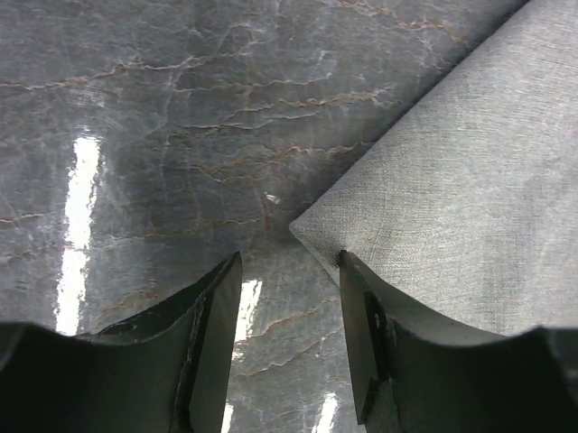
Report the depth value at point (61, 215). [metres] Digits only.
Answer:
0.126
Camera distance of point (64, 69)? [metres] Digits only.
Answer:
0.116
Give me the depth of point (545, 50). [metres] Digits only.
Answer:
0.164
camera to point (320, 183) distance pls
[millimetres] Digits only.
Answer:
158
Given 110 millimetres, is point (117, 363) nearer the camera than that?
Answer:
Yes.
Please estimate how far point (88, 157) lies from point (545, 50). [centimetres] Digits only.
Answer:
20.3
